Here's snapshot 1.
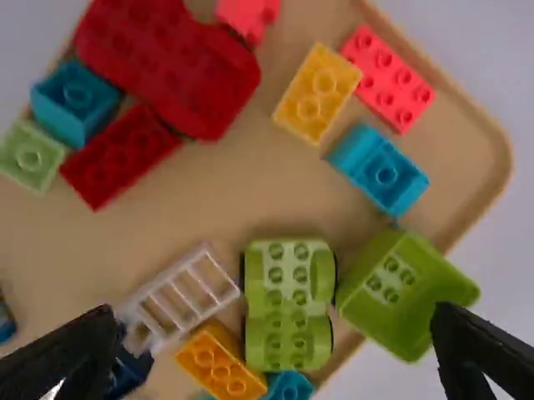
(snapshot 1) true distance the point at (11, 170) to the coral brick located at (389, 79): 229 mm.
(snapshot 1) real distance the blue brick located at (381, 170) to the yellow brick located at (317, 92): 60 mm.
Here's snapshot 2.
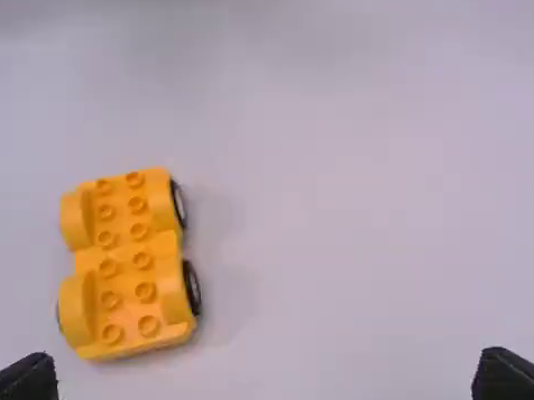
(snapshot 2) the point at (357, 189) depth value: 249 mm.
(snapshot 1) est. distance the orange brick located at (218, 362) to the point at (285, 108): 171 mm.
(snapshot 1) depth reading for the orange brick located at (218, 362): 219 mm.
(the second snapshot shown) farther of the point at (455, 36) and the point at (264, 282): The point at (455, 36).
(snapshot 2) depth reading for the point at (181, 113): 286 mm.
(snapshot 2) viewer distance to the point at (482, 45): 307 mm.
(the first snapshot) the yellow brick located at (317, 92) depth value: 186 mm.
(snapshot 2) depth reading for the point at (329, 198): 246 mm.
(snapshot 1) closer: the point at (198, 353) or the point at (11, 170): The point at (11, 170).
